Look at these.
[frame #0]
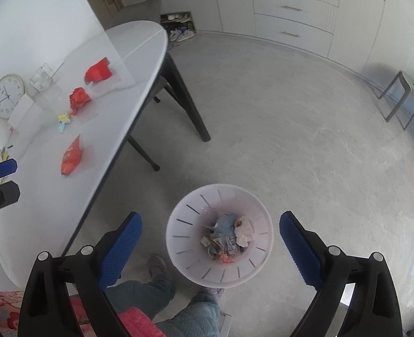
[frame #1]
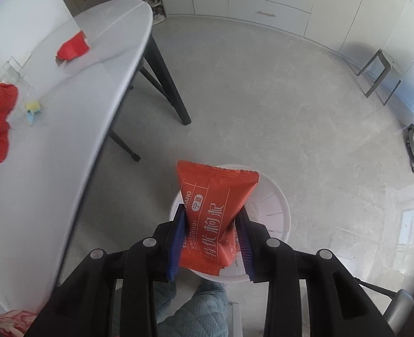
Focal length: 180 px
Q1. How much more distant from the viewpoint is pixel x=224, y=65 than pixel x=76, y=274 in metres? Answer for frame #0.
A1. Around 1.34 metres deeper.

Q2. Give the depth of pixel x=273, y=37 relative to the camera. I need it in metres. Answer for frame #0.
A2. That's 1.37 metres.

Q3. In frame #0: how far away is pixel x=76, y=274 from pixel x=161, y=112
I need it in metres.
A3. Close to 1.36 metres.

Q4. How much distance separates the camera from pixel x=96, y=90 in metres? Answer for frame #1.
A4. Looks like 0.20 metres.

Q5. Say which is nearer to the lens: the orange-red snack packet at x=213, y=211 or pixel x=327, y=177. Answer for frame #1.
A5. The orange-red snack packet at x=213, y=211 is closer.

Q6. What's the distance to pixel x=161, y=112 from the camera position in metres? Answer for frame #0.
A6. 1.29 metres from the camera.

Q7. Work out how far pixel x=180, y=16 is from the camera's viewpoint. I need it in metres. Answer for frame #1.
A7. It's about 1.50 metres away.

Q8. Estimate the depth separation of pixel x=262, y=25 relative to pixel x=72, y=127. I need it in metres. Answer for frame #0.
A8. Looks like 0.98 metres.

